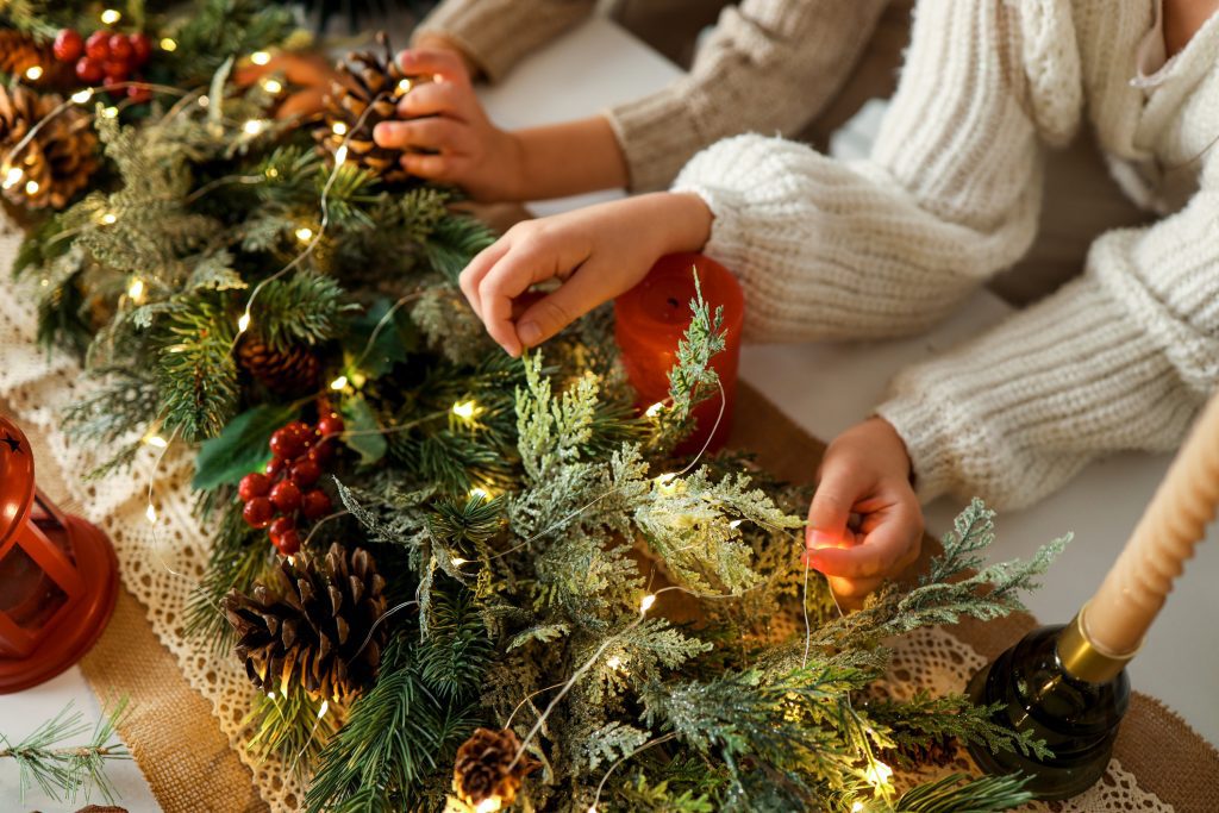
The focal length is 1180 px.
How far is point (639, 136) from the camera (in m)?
0.767
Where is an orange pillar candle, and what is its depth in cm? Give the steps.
Pixel: (663, 332)
Edge pixels: (668, 256), (698, 451)
Size in pixels = √((698 − 668)² + (451 − 256)²) = 197 px
True size ≈ 9.7 cm
Distance = focal length × true size ÷ size in pixels = 1180 × 9.7 ÷ 197 = 58.1 cm
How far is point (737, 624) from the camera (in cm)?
55.1
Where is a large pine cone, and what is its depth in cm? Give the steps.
Pixel: (312, 624)
Edge pixels: (241, 657), (383, 592)
Size in pixels = √((383 − 241)² + (657 − 592)²) = 156 px
True size ≈ 7.1 cm
Distance = focal length × true size ÷ size in pixels = 1180 × 7.1 ÷ 156 = 53.7 cm
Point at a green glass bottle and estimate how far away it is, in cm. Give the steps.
Pixel: (1055, 708)
Edge pixels: (1052, 799), (1057, 625)
Size in pixels = √((1057 − 1052)² + (799 − 625)²) = 174 px
True size ≈ 7.5 cm
Distance = focal length × true size ÷ size in pixels = 1180 × 7.5 ÷ 174 = 50.9 cm
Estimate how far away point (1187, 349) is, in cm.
61.5
